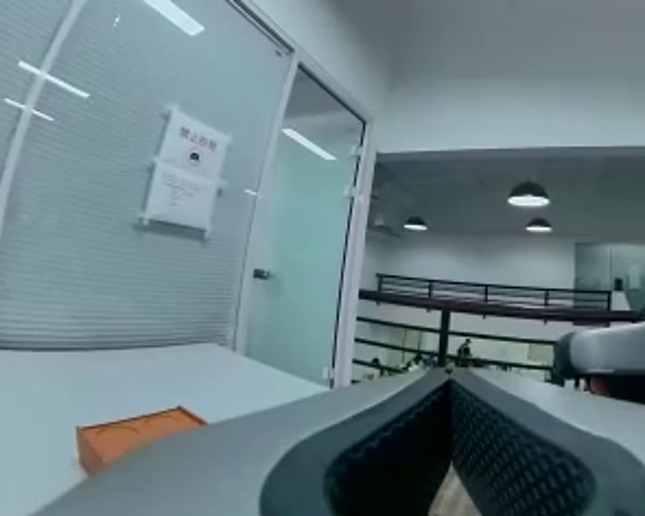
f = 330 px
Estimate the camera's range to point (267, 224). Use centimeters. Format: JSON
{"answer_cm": 199}
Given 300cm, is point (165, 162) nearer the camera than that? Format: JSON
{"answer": true}
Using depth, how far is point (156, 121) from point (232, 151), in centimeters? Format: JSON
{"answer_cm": 41}
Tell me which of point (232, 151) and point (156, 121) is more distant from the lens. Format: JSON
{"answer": "point (232, 151)"}
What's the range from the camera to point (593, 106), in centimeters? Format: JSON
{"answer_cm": 161}
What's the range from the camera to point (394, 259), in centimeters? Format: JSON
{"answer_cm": 618}
